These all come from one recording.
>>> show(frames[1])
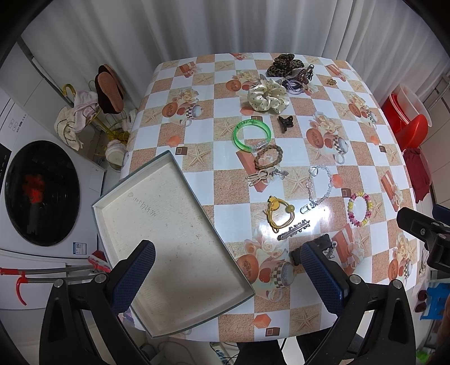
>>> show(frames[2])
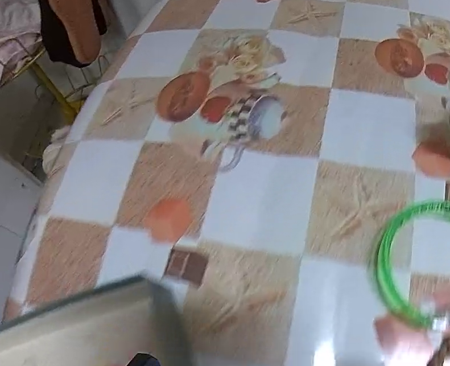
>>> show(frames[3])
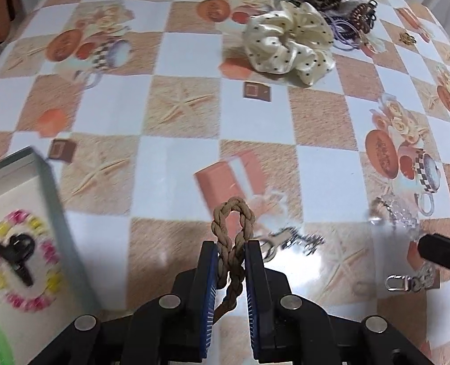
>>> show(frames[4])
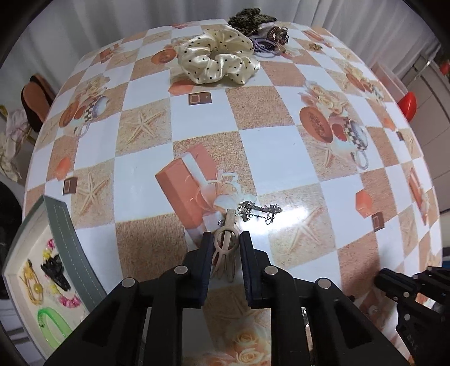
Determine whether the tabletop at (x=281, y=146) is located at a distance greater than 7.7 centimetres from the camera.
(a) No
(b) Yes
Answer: b
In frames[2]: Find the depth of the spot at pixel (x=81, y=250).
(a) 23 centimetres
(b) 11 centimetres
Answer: a
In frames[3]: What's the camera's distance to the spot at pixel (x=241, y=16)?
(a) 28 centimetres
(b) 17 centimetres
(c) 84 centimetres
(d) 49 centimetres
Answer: a
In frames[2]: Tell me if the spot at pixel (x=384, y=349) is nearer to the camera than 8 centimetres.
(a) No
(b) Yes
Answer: a
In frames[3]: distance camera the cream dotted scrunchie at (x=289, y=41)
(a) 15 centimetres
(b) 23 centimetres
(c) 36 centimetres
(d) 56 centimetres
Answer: b
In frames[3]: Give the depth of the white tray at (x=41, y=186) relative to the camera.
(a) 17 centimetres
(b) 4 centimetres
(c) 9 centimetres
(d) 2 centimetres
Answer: a
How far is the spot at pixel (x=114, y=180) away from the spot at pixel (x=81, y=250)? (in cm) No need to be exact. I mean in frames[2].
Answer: 5 centimetres
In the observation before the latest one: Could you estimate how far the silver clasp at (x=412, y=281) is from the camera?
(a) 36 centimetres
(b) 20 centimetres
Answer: b
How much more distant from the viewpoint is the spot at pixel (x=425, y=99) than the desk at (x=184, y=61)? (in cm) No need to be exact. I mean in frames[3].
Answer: 4 centimetres
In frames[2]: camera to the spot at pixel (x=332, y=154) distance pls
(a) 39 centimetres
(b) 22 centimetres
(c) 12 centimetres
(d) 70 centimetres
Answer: b
